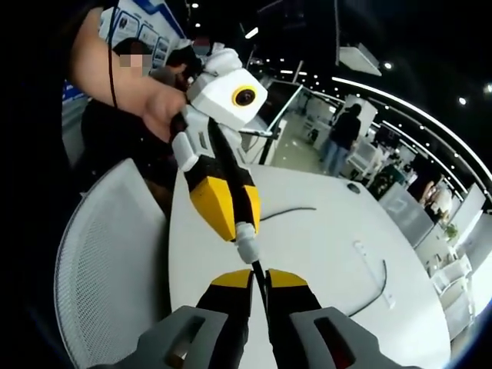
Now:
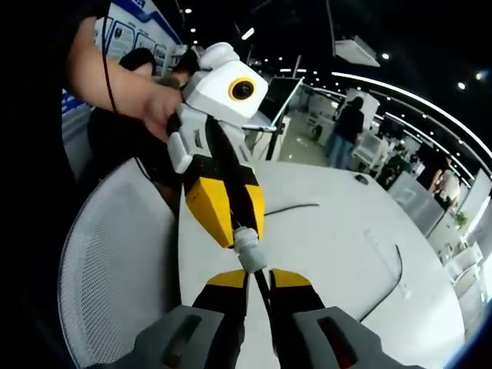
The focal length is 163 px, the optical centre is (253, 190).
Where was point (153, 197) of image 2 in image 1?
[146, 198]
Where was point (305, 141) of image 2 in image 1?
[300, 144]
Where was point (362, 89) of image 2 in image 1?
[361, 96]
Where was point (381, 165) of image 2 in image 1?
[374, 173]
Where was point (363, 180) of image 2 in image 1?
[354, 189]
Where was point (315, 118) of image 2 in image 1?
[312, 121]
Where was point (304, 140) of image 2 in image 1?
[299, 143]
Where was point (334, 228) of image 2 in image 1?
[323, 236]
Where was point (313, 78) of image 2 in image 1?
[313, 82]
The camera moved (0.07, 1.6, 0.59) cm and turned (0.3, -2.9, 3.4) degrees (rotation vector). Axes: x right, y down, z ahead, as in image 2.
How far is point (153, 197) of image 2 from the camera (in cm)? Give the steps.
Same point in image 1: (146, 198)
Lens distortion: too large to triangulate
Depth by eye ≈ 31.5 cm
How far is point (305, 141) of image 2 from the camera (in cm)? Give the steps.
Same point in image 1: (300, 144)
Lens distortion: small
With the camera's turn undone = (300, 144) rotated by (-0.3, 2.9, -3.4) degrees = (306, 141)
Disparity in x = 306 − 305 = 1 px, too small to triangulate
Depth by eye ≈ 380.9 cm
